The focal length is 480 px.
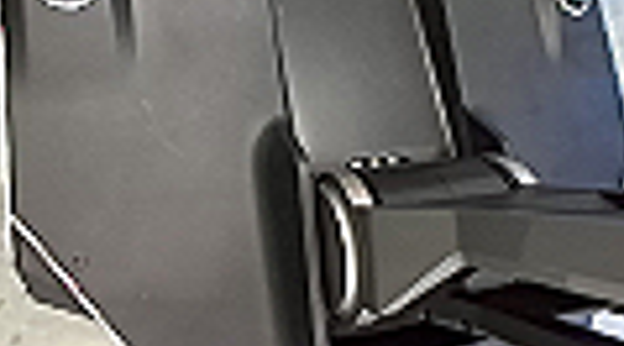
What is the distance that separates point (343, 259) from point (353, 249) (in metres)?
0.013

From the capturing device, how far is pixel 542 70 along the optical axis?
54.4cm

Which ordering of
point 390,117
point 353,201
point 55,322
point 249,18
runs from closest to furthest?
point 353,201
point 249,18
point 390,117
point 55,322

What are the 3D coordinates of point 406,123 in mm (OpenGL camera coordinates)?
(101, 53, -508)

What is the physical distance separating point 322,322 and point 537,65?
38.4 centimetres

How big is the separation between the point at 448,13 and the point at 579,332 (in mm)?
371

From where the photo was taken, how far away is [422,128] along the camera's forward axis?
0.512 meters

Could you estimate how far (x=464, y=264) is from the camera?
276 mm

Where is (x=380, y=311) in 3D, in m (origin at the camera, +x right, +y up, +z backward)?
(0.047, -0.097, -0.331)

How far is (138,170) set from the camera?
0.389 m

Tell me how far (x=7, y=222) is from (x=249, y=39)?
246 mm

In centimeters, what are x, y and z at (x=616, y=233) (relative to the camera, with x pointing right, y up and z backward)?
(12.4, -2.5, -19.3)

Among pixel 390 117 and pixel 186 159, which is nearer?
pixel 186 159

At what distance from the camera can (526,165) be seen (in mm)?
516

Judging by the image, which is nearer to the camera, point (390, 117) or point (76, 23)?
point (76, 23)

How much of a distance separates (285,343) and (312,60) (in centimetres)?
27.7

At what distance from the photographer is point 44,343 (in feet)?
2.087

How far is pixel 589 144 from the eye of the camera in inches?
21.76

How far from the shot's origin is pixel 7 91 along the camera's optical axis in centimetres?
36.7

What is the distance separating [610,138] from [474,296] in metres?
0.397

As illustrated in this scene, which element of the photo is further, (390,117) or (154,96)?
(390,117)

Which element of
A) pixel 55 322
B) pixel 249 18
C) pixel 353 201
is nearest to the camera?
pixel 353 201

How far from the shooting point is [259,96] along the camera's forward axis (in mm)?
427
